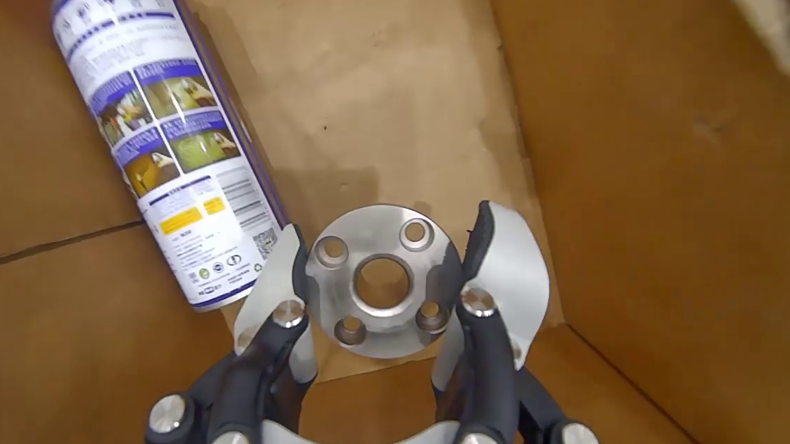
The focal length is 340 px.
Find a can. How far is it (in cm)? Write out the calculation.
Position in the image: (160, 111)
Opposite edges: (105, 140), (224, 80)
Apparent span = √((224 − 105)² + (140 − 80)²) = 133 px
Real span ≈ 6.0 cm
Depth = focal length × real span / apparent span = 340 × 6.0 / 133 = 15.3 cm
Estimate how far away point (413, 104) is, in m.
0.19
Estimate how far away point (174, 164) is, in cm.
14.4
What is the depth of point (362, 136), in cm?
19.7
